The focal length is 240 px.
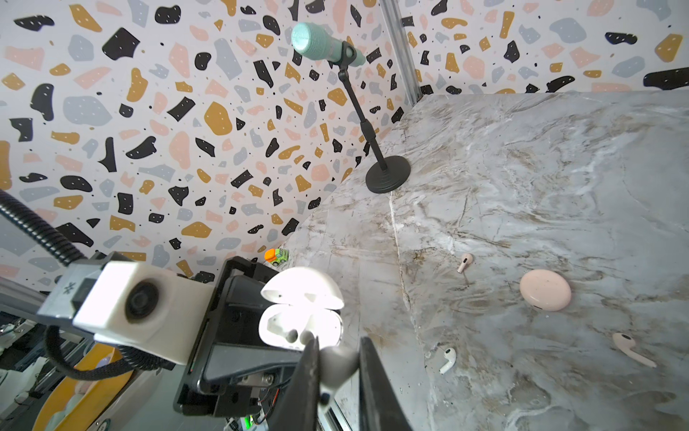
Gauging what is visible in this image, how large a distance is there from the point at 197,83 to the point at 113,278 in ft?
1.734

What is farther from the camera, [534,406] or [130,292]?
[534,406]

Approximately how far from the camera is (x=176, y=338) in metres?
0.155

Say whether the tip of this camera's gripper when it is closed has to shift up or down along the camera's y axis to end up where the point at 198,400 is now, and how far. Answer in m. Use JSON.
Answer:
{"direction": "down", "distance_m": 0.066}

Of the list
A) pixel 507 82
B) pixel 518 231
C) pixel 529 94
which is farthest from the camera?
pixel 507 82

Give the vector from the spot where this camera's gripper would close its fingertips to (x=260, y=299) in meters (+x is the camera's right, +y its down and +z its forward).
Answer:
(-0.055, 0.007, 0.078)

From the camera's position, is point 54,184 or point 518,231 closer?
point 518,231

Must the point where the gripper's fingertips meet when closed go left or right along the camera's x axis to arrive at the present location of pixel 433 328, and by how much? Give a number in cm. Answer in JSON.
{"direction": "right", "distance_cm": 13.8}

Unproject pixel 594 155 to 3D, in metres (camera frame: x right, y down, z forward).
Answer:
(0.416, -0.088, 0.392)

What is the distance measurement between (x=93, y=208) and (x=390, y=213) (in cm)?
61.0

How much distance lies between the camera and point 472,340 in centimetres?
31.8

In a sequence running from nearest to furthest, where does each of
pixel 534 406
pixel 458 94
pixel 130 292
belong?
pixel 130 292, pixel 534 406, pixel 458 94

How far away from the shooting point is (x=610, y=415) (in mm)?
230

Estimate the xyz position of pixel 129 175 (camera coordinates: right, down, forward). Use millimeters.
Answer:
(-436, -73, 501)

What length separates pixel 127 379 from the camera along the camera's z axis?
59.1 cm

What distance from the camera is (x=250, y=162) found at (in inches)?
24.41

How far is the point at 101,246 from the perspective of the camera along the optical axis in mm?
510

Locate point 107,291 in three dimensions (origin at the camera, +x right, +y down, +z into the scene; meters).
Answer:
(-0.112, 0.035, 0.116)

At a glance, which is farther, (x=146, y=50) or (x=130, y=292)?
(x=146, y=50)

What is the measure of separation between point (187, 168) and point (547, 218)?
2.287ft

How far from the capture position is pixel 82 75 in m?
0.427

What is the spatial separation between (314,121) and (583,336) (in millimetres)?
648

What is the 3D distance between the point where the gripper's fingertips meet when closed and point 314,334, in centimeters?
4.3

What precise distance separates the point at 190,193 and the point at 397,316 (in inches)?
20.39

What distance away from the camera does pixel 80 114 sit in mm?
439

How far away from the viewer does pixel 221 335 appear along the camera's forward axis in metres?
0.167

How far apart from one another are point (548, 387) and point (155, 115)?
743 mm
